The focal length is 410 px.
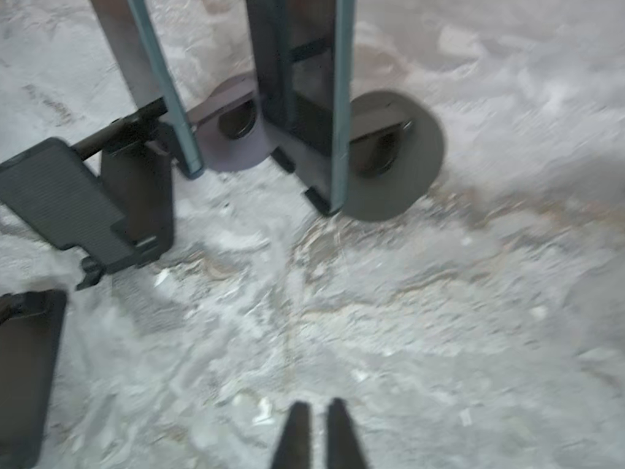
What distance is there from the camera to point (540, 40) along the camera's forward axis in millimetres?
237

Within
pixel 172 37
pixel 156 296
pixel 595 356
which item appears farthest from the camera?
pixel 172 37

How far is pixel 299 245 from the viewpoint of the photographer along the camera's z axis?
0.869 ft

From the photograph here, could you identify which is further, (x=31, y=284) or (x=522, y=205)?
(x=31, y=284)

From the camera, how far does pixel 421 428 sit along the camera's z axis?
0.211 meters

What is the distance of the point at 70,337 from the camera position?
32.1 cm

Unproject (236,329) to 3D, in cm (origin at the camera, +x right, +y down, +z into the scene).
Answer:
(-4.8, 5.4, 26.7)

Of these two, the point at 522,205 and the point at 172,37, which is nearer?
the point at 522,205

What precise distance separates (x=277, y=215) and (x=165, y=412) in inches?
5.27

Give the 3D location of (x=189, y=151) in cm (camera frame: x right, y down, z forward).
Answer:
(-7.9, -5.0, 25.8)

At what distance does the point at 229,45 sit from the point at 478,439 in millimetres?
318

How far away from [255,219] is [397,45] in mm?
150

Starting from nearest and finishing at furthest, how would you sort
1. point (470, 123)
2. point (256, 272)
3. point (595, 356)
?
point (595, 356) → point (470, 123) → point (256, 272)

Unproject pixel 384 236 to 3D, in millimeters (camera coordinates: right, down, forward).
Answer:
(42, 0, 244)

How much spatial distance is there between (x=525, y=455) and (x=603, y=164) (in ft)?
0.450

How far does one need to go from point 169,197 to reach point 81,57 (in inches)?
9.34

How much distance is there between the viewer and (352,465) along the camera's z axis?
0.076 metres

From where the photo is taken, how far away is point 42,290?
13.78 inches

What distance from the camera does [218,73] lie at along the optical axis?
339mm

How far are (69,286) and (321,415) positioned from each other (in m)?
0.231

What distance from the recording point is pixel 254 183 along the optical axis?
0.293 metres

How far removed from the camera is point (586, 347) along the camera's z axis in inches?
7.57
